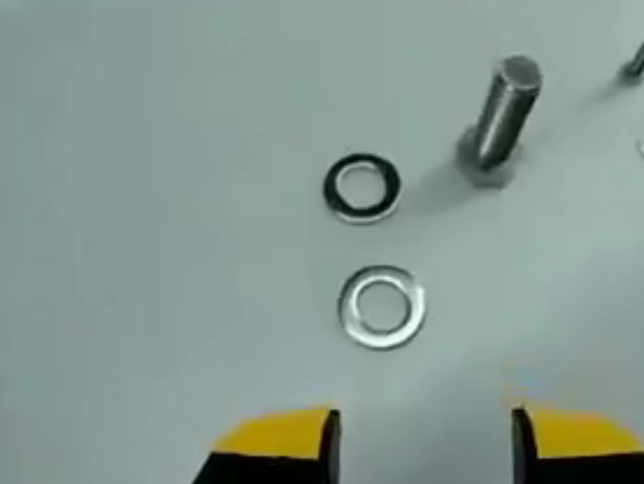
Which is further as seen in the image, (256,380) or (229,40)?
(229,40)

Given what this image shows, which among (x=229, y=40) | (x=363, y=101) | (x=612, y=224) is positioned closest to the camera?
(x=612, y=224)

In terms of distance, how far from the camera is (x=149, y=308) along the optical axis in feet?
0.70

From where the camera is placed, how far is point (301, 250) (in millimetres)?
218

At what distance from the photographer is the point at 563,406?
182 millimetres

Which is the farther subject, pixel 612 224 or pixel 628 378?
pixel 612 224

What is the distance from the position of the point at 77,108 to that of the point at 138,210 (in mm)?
88

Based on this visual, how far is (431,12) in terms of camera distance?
265mm

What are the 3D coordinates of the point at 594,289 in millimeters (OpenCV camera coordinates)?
(122, 24, 198)

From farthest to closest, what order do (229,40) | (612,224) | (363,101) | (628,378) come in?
(229,40)
(363,101)
(612,224)
(628,378)

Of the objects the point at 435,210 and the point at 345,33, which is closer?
the point at 435,210

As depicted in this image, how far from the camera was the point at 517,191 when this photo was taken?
8.63 inches

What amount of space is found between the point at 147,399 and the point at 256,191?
0.353 feet

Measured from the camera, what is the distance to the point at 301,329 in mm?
206

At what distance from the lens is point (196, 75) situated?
26.0 cm

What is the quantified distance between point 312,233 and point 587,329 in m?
0.13

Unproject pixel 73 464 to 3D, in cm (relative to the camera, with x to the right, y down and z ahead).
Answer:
(-11.9, 10.3, 19.1)

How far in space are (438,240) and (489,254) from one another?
24 millimetres

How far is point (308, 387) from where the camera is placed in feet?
0.65

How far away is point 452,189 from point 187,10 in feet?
0.66

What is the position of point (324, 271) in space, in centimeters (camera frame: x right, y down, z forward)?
(0.1, 1.3, 21.4)

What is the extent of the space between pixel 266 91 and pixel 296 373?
0.471 feet

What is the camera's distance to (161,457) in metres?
0.19
